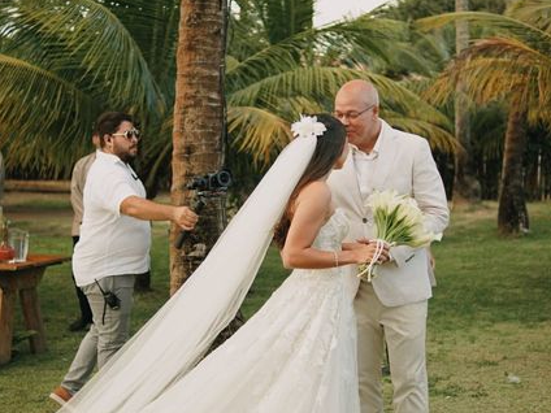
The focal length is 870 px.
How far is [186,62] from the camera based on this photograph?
6104 mm

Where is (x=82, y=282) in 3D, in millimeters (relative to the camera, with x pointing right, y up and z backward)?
(-1239, -488, -5587)

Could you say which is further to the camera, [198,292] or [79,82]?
[79,82]

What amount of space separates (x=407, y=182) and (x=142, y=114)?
6.91 metres

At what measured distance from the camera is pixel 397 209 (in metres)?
4.37

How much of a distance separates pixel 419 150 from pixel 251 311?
19.1 ft

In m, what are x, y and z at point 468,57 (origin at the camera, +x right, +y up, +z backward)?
(2.47, 1.91, -11.02)

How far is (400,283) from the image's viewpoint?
15.1 ft

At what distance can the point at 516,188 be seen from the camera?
16.6 m

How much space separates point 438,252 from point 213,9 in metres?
9.95

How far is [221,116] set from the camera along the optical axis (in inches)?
241

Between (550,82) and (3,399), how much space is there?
7.50 meters

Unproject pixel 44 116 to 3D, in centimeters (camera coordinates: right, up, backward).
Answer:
(-294, 115, -1107)

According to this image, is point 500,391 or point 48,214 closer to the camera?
point 500,391

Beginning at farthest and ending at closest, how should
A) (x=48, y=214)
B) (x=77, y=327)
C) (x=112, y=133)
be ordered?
(x=48, y=214) > (x=77, y=327) > (x=112, y=133)

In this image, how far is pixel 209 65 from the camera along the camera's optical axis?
6085 mm

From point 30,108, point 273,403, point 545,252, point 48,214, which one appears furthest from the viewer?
point 48,214

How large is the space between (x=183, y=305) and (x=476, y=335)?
5.14 meters

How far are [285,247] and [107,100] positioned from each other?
24.7 feet

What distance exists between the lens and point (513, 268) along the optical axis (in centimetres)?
1321

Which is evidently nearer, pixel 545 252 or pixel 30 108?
pixel 30 108

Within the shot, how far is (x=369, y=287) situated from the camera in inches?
185

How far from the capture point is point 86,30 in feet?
32.4
